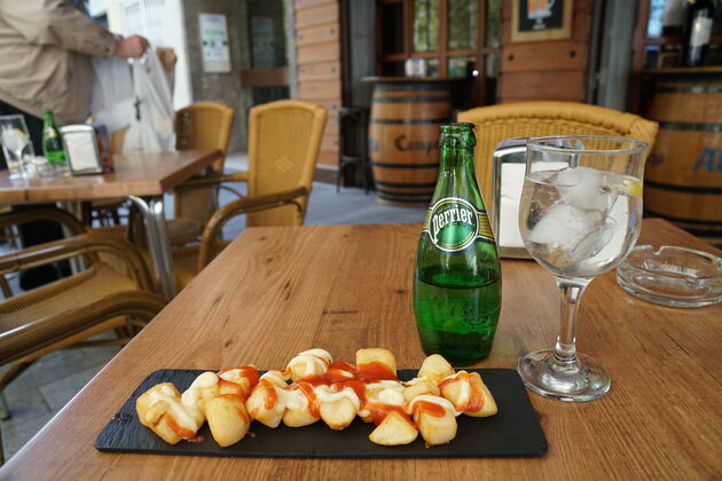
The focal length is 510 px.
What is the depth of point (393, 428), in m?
0.396
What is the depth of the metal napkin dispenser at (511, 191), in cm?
81.4
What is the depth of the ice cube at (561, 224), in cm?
44.6
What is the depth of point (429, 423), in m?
0.395
